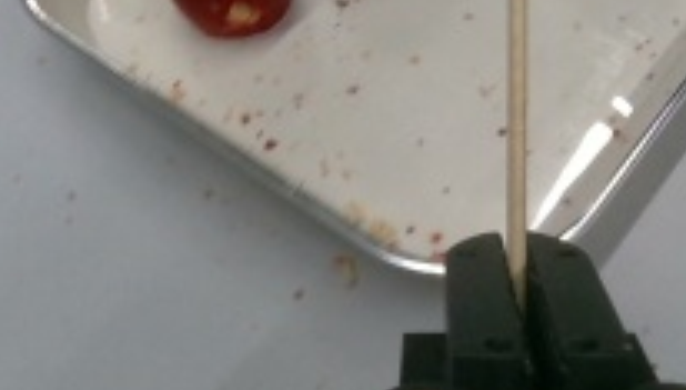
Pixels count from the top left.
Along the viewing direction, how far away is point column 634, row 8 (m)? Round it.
0.17

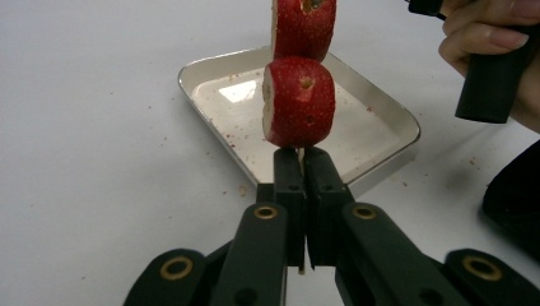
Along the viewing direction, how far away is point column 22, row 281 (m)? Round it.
0.12

